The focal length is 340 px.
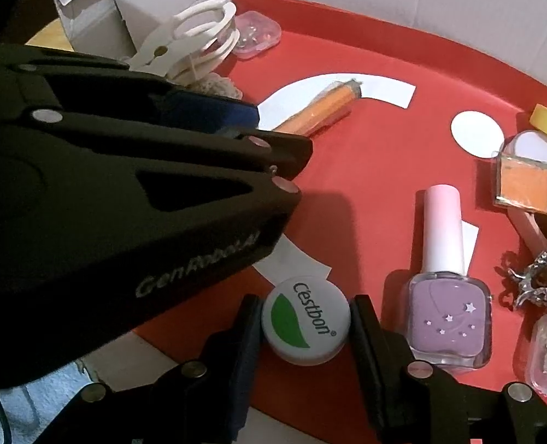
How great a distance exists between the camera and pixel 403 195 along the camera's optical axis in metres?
0.16

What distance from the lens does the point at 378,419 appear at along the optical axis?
0.06m

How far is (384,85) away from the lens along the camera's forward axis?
0.640ft

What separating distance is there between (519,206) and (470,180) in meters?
0.04

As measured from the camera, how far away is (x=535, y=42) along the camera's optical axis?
0.430 feet

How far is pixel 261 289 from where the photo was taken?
0.15 meters

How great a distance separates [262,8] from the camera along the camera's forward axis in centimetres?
21.9

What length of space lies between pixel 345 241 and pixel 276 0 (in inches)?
7.14

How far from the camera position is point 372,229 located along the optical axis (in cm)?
15.6

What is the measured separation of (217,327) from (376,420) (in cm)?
9.5

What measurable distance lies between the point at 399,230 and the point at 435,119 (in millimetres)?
78

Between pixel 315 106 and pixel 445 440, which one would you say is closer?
pixel 445 440

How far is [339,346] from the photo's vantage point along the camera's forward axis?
0.340 ft

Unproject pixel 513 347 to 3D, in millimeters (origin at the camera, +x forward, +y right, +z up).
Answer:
(115, 106, -57)

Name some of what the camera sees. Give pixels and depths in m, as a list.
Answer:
- white bottle cap (307, 320): 0.108 m
- purple nail polish bottle (449, 308): 0.111 m

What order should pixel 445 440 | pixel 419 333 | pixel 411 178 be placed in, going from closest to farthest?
1. pixel 445 440
2. pixel 419 333
3. pixel 411 178

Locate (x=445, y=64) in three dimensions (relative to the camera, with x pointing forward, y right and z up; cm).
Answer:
(18.5, 11.1, 10.5)

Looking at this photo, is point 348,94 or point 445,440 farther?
point 348,94
